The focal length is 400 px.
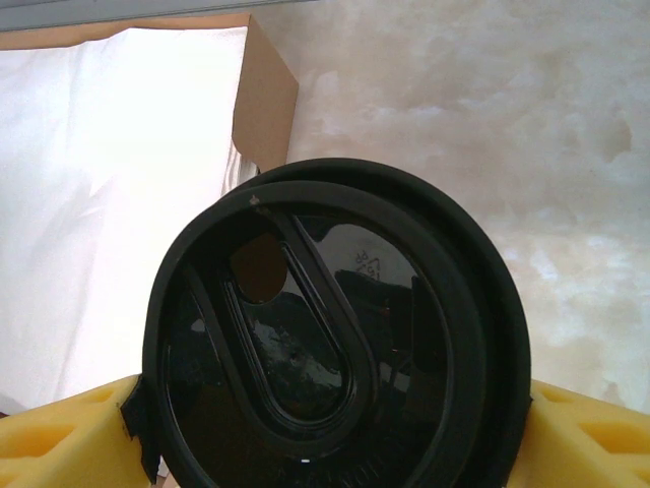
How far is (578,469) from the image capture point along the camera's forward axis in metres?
0.061

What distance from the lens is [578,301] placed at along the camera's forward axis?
0.170 metres

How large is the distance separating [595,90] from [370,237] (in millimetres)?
170

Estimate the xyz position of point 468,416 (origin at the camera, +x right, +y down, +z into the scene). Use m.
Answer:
(0.024, 0.028, 0.065)

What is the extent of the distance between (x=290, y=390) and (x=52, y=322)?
0.567 ft

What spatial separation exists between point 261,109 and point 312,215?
5.11 inches

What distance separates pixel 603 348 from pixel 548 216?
6.0 centimetres

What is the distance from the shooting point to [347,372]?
3.04 inches

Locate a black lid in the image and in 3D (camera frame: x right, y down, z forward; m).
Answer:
(335, 347), at (0.002, 0.020, 0.079)

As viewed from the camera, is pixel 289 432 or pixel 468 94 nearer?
pixel 289 432

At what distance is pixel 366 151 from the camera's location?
0.688 feet

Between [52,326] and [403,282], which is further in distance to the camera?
[52,326]

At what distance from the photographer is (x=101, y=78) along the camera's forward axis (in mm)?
206

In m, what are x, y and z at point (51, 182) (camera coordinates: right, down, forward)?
(-0.147, -0.035, 0.212)

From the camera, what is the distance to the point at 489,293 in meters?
0.075

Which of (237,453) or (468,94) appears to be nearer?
(237,453)

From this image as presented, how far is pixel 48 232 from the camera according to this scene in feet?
0.681

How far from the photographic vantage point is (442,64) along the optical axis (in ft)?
0.671
